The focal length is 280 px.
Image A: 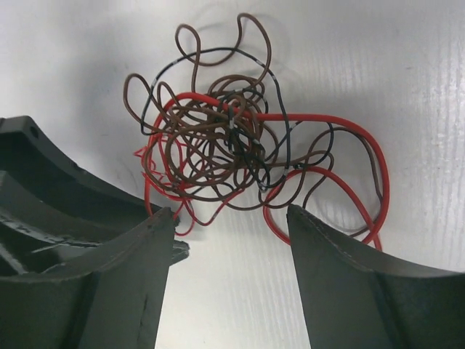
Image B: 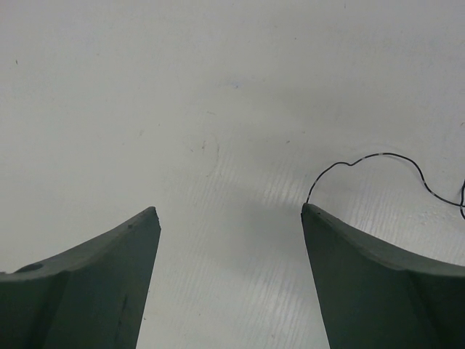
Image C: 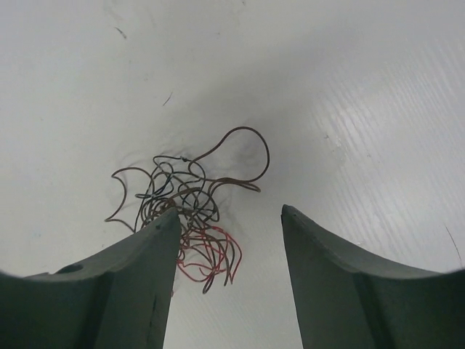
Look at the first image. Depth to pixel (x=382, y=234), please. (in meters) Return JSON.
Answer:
{"estimate_m": 0.153}
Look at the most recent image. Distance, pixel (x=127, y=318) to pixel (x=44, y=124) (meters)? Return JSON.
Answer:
{"estimate_m": 0.269}
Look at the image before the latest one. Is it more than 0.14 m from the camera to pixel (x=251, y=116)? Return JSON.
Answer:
{"estimate": true}
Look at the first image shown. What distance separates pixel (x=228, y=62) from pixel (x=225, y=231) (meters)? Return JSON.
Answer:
{"estimate_m": 0.113}
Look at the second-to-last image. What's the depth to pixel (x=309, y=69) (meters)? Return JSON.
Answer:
{"estimate_m": 0.266}
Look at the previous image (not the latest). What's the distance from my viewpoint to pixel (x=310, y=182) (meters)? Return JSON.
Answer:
{"estimate_m": 0.258}
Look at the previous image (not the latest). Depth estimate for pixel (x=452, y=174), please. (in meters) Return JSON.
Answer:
{"estimate_m": 0.226}
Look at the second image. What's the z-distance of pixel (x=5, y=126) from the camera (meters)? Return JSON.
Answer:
{"estimate_m": 0.378}
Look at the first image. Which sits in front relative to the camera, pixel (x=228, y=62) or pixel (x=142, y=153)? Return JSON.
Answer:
{"estimate": "pixel (x=228, y=62)"}
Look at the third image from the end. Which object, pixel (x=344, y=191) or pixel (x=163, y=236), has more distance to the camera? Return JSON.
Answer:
{"estimate": "pixel (x=344, y=191)"}
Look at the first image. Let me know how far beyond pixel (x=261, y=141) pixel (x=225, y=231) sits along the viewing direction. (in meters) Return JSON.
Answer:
{"estimate_m": 0.036}
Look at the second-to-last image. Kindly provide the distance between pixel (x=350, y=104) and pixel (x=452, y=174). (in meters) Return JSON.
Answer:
{"estimate_m": 0.099}
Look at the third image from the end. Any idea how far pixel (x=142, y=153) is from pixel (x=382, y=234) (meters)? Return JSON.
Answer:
{"estimate_m": 0.172}
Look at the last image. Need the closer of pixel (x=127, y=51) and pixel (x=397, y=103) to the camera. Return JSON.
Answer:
{"estimate": "pixel (x=397, y=103)"}
